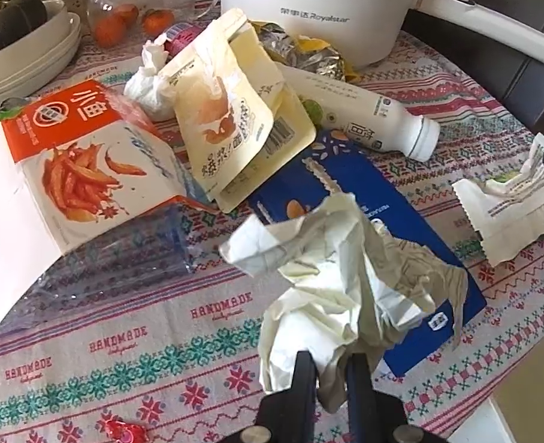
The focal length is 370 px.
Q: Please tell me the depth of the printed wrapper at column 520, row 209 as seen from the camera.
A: 22.6 cm
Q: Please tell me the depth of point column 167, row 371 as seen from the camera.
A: 19.7 cm
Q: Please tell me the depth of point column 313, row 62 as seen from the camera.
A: 30.8 cm
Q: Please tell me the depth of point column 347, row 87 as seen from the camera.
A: 28.8 cm
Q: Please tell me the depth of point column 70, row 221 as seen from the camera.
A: 16.3 cm
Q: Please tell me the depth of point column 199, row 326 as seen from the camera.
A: 21.6 cm
